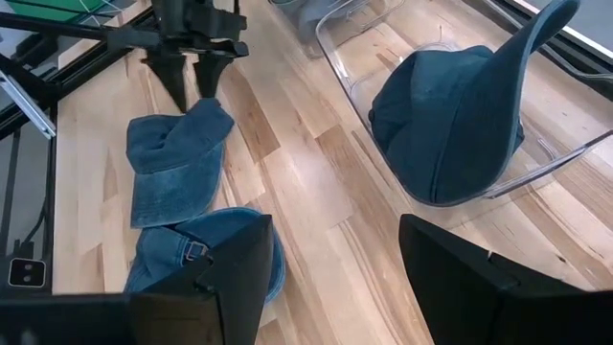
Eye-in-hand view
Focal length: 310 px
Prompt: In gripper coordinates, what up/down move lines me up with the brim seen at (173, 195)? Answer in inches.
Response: The gripper's vertical error to the brim seen at (173, 195), expressed in its own frame, is 4.4 in down.

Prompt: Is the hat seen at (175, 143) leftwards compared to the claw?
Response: Yes

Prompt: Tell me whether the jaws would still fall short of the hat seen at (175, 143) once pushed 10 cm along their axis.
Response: Yes

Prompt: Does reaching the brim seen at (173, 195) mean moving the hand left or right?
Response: With the gripper as reference, the brim seen at (173, 195) sits to the left.

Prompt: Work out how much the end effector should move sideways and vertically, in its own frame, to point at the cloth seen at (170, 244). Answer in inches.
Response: To center the cloth seen at (170, 244) on the tool axis, the gripper moves 7.1 in left and 6.1 in down.

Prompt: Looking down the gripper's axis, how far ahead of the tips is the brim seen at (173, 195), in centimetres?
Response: The remaining forward travel before the fingers are even with the brim seen at (173, 195) is 26.8 cm.

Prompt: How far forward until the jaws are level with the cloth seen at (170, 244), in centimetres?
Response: In the gripper's forward direction, the gap from the tips to the cloth seen at (170, 244) measures 22.0 cm.

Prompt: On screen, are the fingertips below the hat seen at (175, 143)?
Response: Yes.

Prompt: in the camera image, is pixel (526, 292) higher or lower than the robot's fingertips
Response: Pixel (526, 292) is lower in the camera image.

